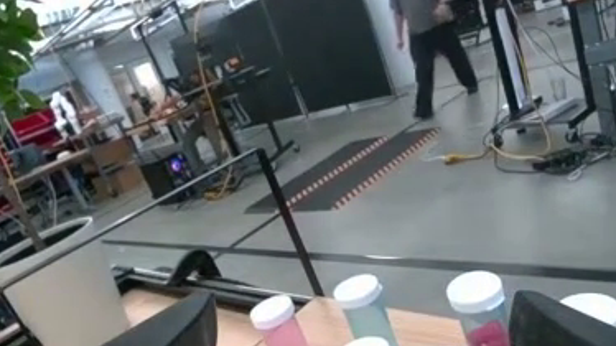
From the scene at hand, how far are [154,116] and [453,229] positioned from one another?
3.471 metres

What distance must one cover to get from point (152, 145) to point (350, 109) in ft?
7.157

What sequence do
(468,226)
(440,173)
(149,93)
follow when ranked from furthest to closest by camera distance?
(149,93)
(440,173)
(468,226)

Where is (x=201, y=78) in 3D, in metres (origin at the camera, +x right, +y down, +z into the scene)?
(-0.983, -0.869, 5.092)

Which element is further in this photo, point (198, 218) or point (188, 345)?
point (198, 218)

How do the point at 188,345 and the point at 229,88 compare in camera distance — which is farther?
the point at 229,88

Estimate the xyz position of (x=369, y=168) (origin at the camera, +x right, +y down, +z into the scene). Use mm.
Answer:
(466, -25, 4036)

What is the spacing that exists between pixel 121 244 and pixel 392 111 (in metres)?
2.889

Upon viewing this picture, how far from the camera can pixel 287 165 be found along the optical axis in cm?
512.6

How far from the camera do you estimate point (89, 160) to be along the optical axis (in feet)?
16.799

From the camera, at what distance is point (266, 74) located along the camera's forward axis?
17.583 feet

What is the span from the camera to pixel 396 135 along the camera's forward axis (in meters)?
4.656

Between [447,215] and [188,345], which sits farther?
[447,215]

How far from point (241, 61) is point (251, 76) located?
20.0cm

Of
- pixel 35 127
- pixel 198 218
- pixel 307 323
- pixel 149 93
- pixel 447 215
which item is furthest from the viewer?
pixel 149 93

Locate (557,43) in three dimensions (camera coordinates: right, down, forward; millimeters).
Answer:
(1907, -981, 4139)

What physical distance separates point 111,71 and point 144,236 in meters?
1.774

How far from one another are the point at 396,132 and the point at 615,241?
2927mm

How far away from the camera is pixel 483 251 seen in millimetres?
2228

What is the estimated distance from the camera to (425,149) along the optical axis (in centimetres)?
397.8

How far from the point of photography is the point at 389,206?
312.6 centimetres

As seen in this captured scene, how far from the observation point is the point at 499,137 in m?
3.528

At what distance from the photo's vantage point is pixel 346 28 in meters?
5.481
